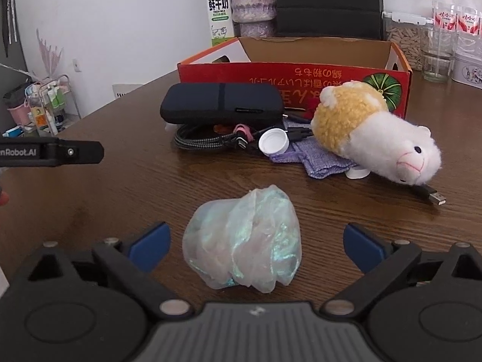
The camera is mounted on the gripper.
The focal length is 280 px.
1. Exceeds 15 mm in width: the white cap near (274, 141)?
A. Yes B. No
A
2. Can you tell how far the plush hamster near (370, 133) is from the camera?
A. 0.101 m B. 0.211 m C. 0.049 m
B
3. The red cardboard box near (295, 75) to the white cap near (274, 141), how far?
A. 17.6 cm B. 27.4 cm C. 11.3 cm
C
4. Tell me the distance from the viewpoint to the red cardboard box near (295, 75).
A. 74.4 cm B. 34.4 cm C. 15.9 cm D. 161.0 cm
B
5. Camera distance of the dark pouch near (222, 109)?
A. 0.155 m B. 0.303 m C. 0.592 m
B
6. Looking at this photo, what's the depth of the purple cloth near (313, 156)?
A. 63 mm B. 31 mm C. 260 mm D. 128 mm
C
